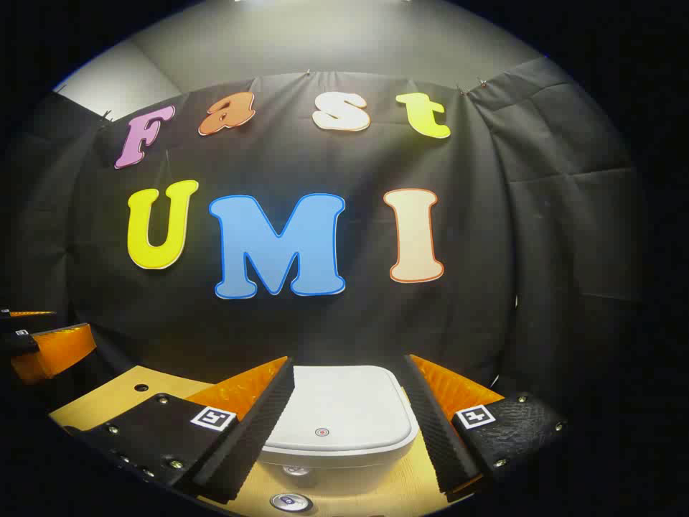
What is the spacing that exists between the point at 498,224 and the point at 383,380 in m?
0.676

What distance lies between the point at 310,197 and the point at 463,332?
675mm

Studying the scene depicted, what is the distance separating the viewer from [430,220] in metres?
0.656

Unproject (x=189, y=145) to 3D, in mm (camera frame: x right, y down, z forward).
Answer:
(-514, -424, 533)

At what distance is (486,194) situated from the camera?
0.660m

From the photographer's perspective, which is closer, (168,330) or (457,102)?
(168,330)

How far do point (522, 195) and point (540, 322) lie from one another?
500mm

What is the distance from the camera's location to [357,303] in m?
0.616

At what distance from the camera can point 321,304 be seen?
0.597m

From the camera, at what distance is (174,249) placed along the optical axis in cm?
52.4

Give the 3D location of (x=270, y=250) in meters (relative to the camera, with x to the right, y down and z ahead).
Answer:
(-0.191, -0.022, 0.568)

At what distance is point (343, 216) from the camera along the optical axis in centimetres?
61.0

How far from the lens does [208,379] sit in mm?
540

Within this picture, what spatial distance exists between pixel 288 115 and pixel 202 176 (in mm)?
344

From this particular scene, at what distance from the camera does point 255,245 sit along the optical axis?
56.2 centimetres

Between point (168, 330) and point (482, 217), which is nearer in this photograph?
point (168, 330)
